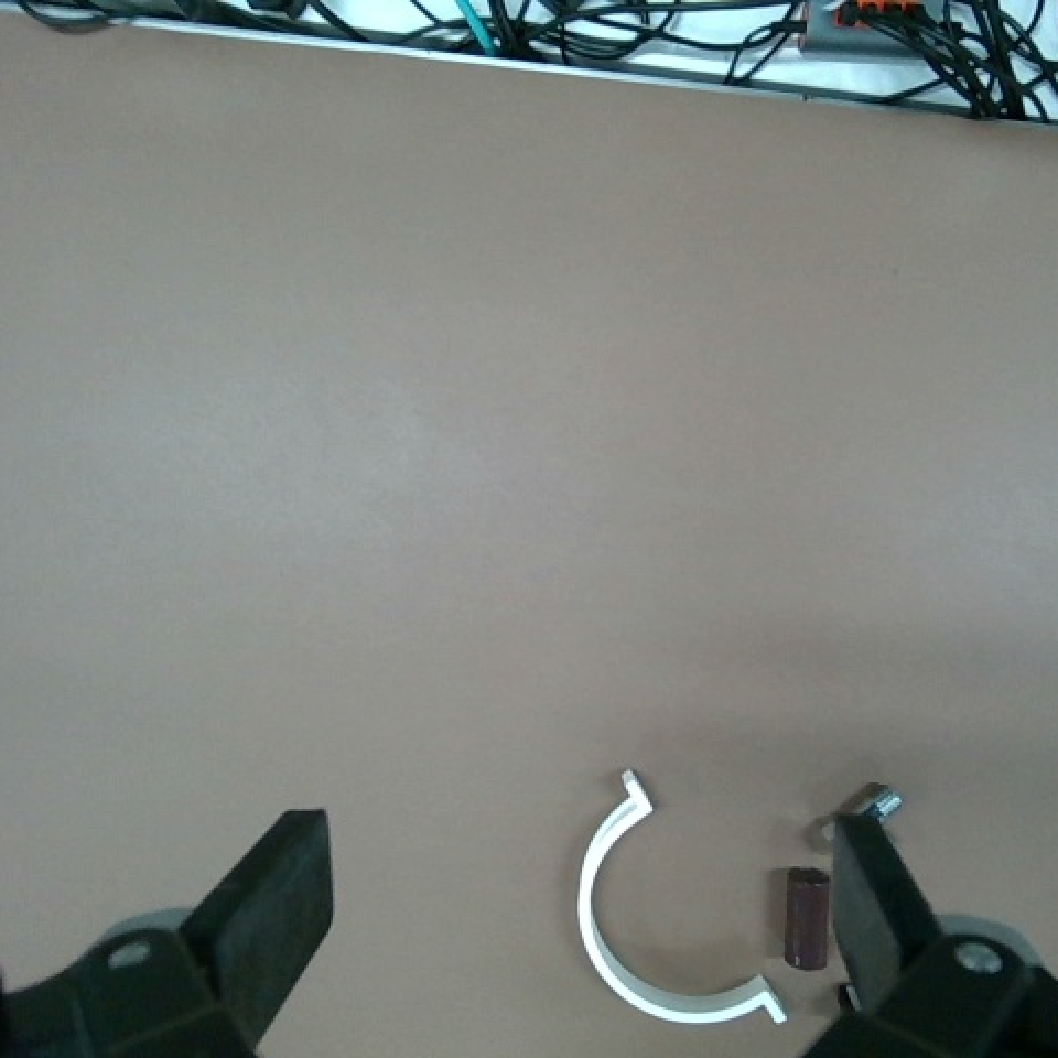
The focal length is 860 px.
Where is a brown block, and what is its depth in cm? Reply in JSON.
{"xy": [807, 920], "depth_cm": 58.0}
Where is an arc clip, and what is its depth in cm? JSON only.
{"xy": [594, 942], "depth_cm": 58.0}
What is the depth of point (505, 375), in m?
0.60
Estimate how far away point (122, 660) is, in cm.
58.9
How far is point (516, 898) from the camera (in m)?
0.60
